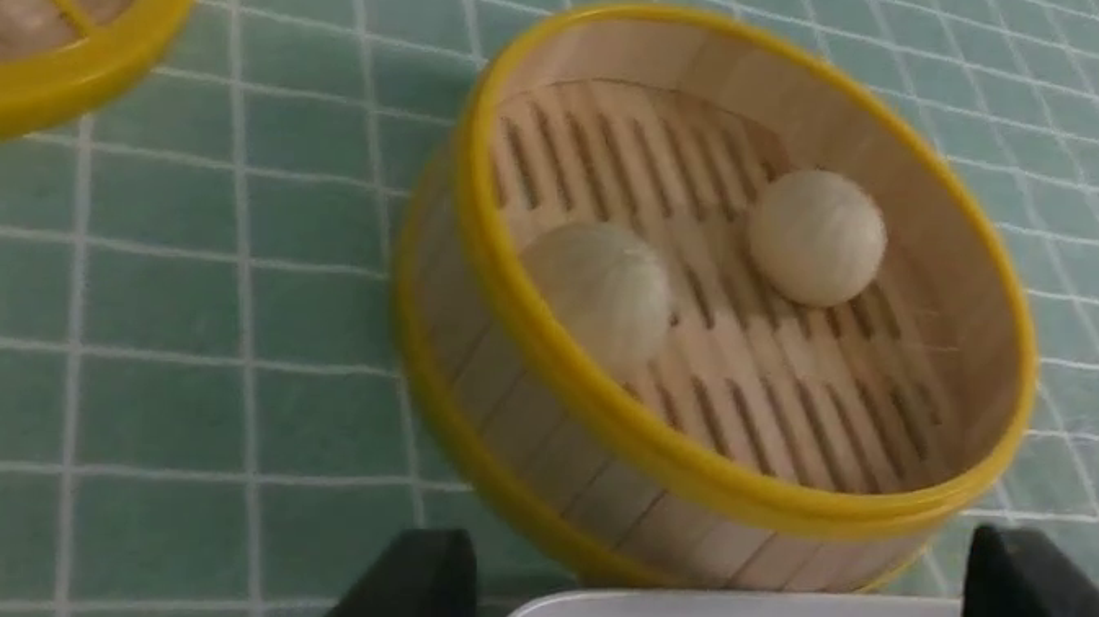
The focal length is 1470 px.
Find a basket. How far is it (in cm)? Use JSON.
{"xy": [706, 462], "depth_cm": 40.3}
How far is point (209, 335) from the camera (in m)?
0.44
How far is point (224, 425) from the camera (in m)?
0.42
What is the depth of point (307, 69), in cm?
53.8
